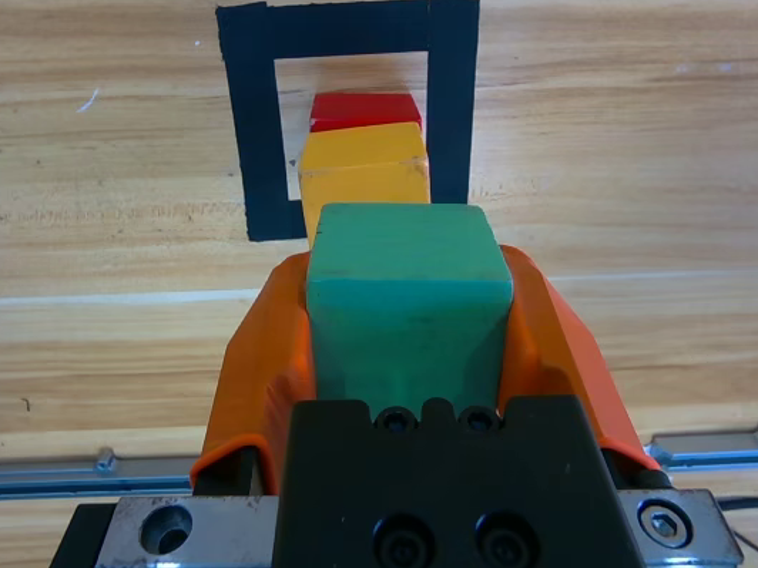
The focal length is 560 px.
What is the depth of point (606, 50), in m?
0.227
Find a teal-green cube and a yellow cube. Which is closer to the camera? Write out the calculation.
Teal-green cube: at (409, 281), depth ≈ 11.2 cm
Yellow cube: at (371, 162), depth ≈ 16.6 cm
Compare the depths: 11.2 < 16.6
Answer: teal-green cube
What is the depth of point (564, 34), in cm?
22.4
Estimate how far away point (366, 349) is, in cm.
11.9
